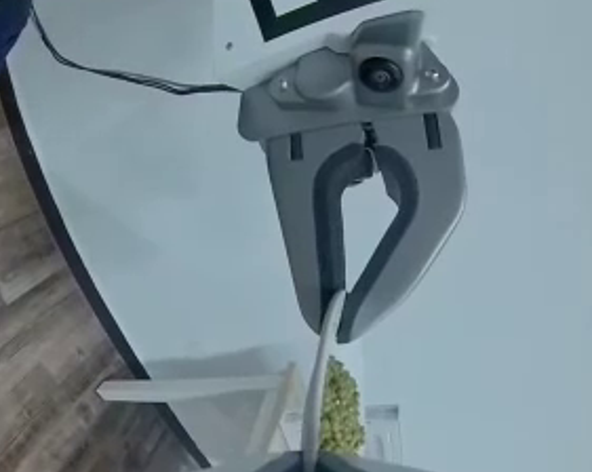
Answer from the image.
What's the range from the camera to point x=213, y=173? around 77.9 centimeters
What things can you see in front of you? I can see a grey gripper with a camera on it, a white table with a dark edge, a thin pale object in the jaws, a bumpy green item, some cables and a wood-look floor.
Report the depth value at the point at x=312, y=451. around 9.4 centimeters
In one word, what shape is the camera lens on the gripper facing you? Round
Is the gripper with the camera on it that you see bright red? No, it's grey.
